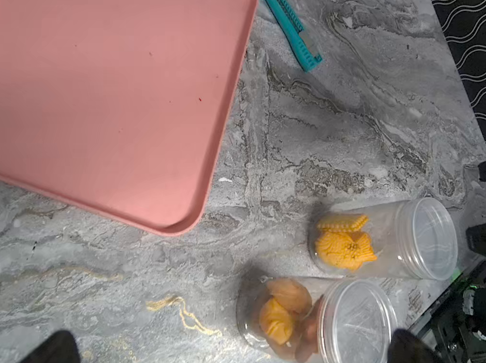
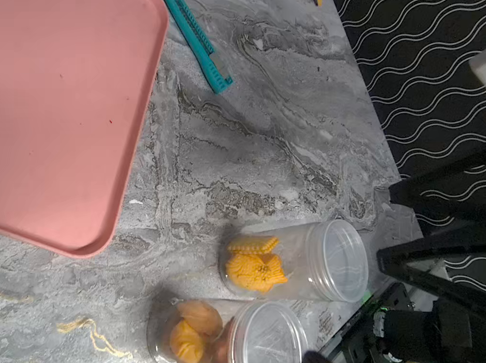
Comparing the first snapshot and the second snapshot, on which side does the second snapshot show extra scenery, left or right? right
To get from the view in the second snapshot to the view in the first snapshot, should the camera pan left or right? left
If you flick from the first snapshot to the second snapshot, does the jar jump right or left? left
